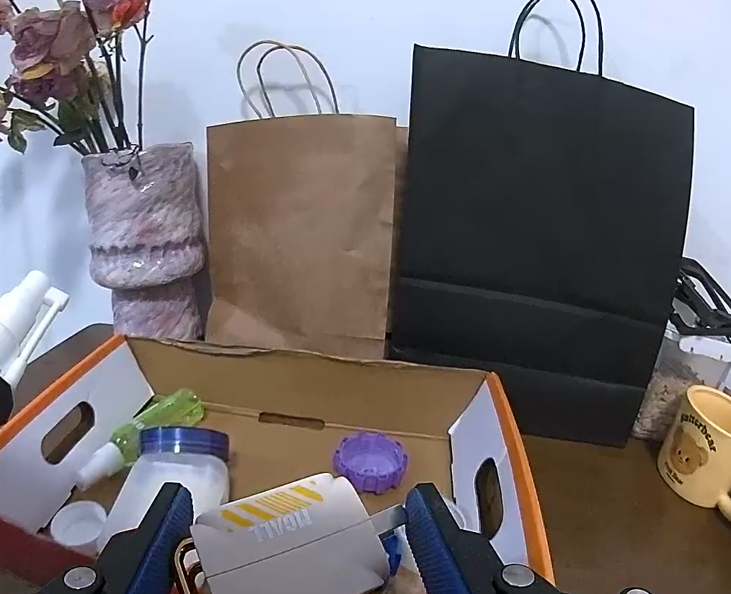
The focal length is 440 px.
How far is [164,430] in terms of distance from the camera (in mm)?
249

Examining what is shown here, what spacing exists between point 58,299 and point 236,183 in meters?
0.300

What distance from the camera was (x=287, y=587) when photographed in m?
0.081

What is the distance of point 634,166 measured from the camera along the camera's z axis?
305 mm

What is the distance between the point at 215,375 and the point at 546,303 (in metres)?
0.289

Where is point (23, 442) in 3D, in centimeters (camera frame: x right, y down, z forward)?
(-22.4, 8.8, 21.5)

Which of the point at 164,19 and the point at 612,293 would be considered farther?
the point at 164,19

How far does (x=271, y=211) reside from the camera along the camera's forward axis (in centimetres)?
42.4

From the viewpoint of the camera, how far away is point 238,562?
0.081 m

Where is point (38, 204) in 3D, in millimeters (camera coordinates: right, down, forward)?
(-485, -167, 534)

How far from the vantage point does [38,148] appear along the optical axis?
0.507m

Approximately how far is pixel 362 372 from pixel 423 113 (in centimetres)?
21.3

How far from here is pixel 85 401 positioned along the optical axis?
285mm

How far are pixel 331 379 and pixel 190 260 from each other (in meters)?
0.205

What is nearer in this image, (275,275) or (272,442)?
(272,442)

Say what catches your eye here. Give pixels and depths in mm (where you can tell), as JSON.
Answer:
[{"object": "blue-capped white jar", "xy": [176, 469], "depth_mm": 235}, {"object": "green spray bottle", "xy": [155, 422]}, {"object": "white cap", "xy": [81, 522], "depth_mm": 209}, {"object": "purple lid", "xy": [370, 451], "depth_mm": 305}, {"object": "yellow bear mug", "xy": [709, 465]}]

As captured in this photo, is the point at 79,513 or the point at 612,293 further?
the point at 612,293

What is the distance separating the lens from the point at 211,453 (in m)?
0.255
